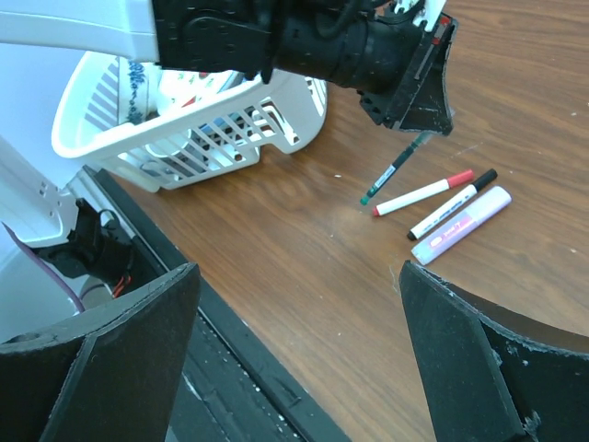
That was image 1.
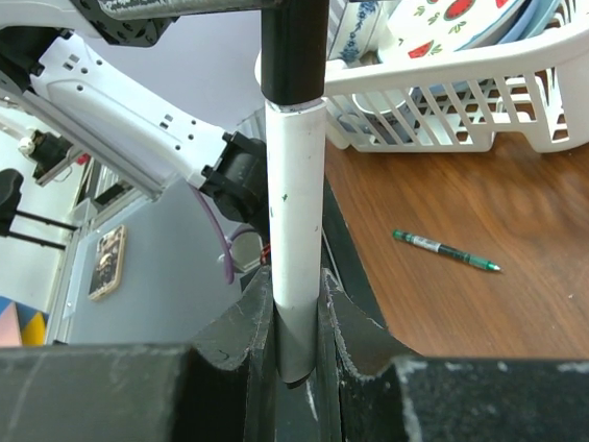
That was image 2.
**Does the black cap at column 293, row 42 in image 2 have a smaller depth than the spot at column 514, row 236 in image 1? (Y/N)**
Y

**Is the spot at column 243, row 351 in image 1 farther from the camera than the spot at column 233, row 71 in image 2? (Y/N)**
N

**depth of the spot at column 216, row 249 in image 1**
52.4 centimeters

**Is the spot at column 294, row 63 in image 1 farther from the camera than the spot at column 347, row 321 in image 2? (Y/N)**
Y

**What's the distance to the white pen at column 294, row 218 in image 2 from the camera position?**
9.4 centimeters

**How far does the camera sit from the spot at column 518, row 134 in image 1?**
42.2 centimeters

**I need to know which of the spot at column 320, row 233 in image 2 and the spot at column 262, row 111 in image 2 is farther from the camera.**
the spot at column 262, row 111 in image 2

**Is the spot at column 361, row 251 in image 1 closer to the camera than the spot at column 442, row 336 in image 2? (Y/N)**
N

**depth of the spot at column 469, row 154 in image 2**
46.4 centimeters

